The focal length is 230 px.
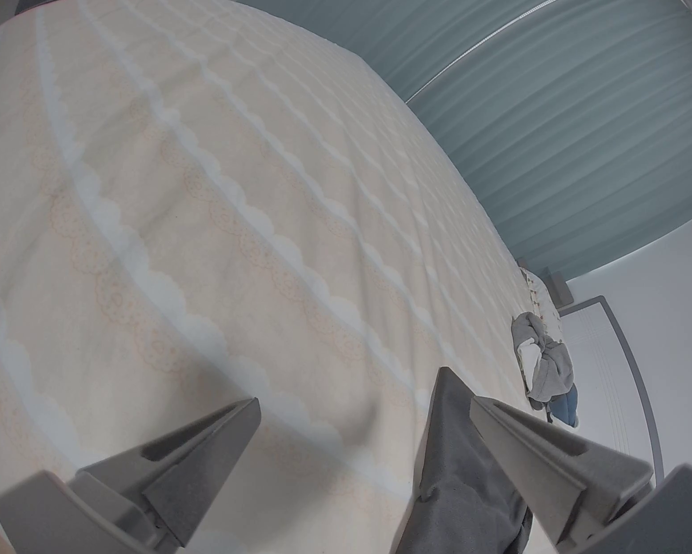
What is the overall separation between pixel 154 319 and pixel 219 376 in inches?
1.57

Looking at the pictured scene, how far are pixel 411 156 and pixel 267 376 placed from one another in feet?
1.75

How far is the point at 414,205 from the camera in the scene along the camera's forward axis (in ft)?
1.13

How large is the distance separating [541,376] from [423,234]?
42.5cm

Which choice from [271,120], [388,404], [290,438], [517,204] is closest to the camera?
[290,438]

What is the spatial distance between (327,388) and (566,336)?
165.1 cm

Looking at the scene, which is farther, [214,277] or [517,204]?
[517,204]

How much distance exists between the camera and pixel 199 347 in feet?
0.32

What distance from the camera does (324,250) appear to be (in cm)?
17.9

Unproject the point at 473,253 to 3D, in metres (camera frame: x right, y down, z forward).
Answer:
(0.290, -0.057, 0.485)

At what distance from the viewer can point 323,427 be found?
0.383 feet

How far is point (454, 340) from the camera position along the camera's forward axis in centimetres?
25.7

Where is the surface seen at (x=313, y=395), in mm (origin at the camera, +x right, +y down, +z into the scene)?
(-20, 67, 123)

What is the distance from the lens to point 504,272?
69.9 cm

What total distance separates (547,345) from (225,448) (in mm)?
698

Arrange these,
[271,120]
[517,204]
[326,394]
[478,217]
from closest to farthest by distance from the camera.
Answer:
1. [326,394]
2. [271,120]
3. [478,217]
4. [517,204]

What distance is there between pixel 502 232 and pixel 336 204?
5.345ft

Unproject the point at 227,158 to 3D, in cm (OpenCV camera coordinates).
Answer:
(-8.9, -8.8, 15.3)

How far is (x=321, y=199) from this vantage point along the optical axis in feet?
0.67

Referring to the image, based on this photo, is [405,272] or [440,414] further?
[405,272]

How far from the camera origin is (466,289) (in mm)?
352

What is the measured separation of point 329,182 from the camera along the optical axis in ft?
0.73
